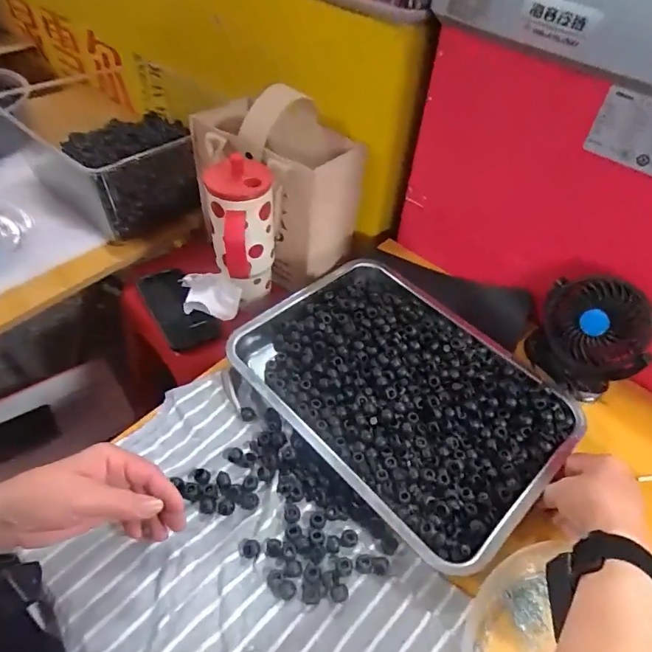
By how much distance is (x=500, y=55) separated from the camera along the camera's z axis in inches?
19.18

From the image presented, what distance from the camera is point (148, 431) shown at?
0.50 metres

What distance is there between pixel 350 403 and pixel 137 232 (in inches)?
18.30

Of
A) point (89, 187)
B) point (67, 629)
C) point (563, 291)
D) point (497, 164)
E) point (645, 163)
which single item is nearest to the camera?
point (67, 629)

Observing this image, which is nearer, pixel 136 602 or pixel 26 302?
pixel 136 602

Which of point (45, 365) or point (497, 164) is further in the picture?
point (45, 365)

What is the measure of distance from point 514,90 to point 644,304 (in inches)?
10.33

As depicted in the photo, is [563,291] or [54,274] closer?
[563,291]

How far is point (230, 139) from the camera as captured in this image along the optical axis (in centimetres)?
65.3

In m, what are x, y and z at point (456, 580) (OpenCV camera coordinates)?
(0.115, 0.225, 0.421)

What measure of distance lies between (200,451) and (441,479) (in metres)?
0.24

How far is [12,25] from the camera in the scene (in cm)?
113.5

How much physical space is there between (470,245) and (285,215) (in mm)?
272

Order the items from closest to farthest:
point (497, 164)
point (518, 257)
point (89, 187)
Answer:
1. point (497, 164)
2. point (518, 257)
3. point (89, 187)

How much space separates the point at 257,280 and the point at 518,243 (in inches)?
14.50

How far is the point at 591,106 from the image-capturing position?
48.1 centimetres

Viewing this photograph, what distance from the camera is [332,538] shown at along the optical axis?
0.44 m

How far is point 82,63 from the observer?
3.541 feet

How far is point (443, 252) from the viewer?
726 millimetres

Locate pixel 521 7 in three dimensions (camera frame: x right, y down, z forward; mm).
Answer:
(188, -306, 457)

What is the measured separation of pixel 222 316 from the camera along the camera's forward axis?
69.5 cm

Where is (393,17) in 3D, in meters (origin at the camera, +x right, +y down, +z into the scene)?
(0.081, -0.370, 0.571)

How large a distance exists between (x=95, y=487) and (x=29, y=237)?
0.53 meters
